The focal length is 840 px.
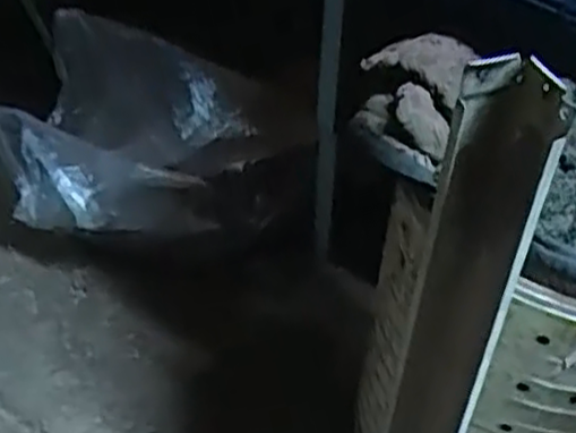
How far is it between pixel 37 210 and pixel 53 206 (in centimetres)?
1.9

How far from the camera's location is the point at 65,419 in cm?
84.8

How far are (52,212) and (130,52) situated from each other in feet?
0.647

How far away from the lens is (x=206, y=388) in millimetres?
890

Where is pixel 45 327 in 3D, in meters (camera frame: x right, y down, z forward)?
(-0.266, 0.122, 0.937)

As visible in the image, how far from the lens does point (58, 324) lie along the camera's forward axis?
3.077 ft

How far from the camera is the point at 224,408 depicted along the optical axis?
2.892ft

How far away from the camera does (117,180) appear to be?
0.912m

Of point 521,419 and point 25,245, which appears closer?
point 521,419

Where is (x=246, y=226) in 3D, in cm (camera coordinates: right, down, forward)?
(-4.7, 1.2, 97.4)

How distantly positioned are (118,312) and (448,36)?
0.546m

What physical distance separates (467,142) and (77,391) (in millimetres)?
611

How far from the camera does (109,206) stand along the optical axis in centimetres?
94.1

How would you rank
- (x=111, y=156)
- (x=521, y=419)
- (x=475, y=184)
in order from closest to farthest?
(x=475, y=184), (x=521, y=419), (x=111, y=156)

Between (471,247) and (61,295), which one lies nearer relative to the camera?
(471,247)

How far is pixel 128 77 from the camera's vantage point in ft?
3.343

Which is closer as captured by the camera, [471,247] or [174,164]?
[471,247]

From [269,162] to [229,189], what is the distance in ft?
0.233

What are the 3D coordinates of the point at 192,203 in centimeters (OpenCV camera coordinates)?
(-10.2, -1.3, 92.0)

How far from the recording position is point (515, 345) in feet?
1.689

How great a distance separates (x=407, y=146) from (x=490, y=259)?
9.8 centimetres

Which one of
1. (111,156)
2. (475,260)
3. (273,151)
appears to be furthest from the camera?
(273,151)

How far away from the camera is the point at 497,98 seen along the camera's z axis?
0.385 meters
